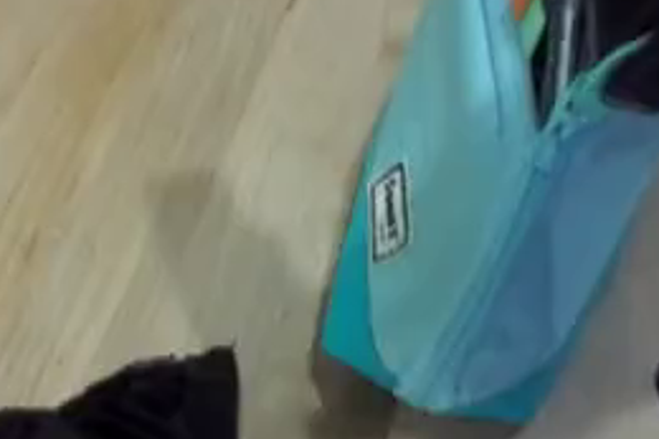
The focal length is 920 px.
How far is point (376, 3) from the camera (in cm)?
41.5
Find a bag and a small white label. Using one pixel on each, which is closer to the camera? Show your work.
Bag: at (500, 191), depth ~ 24.7 cm
Small white label: at (389, 191), depth ~ 31.4 cm
Comparison: 24.7 < 31.4
Closer: bag
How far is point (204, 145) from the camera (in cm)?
37.2
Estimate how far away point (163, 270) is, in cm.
34.3
